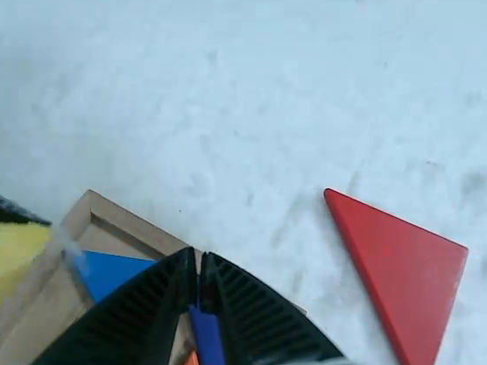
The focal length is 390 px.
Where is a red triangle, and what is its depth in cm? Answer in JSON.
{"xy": [393, 265], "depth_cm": 18.5}
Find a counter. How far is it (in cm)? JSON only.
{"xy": [197, 77], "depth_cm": 23.9}
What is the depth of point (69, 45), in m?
0.251
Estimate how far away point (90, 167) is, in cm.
21.7
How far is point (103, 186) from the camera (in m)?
0.212
